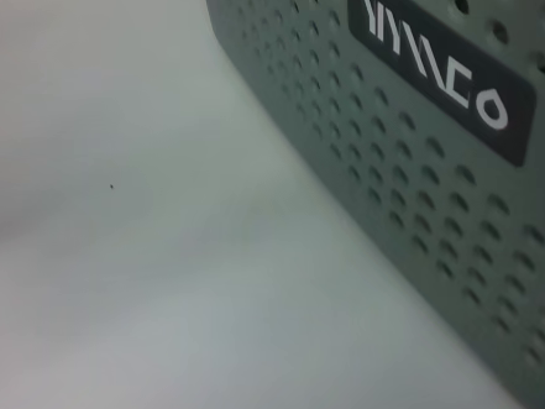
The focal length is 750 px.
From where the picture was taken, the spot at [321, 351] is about 9.1 inches away.
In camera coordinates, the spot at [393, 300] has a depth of 9.3 inches.
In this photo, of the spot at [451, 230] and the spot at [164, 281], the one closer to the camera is the spot at [451, 230].
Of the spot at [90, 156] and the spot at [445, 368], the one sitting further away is the spot at [90, 156].
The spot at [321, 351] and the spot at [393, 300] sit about 1.1 inches from each other.
